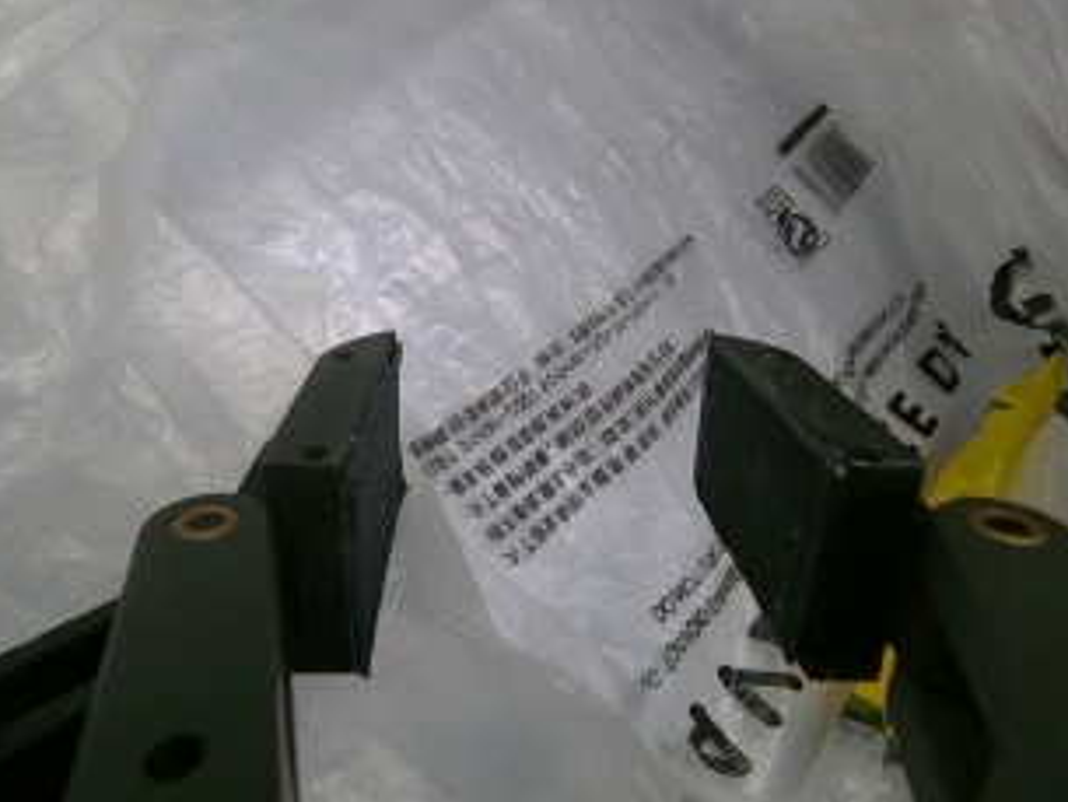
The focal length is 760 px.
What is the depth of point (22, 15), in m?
0.144
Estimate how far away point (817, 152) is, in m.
0.229
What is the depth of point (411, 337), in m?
0.146
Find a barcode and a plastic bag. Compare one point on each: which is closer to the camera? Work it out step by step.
Barcode: at (828, 166), depth ≈ 22.8 cm
Plastic bag: at (113, 180), depth ≈ 13.7 cm
Depths: 13.7 < 22.8
Answer: plastic bag
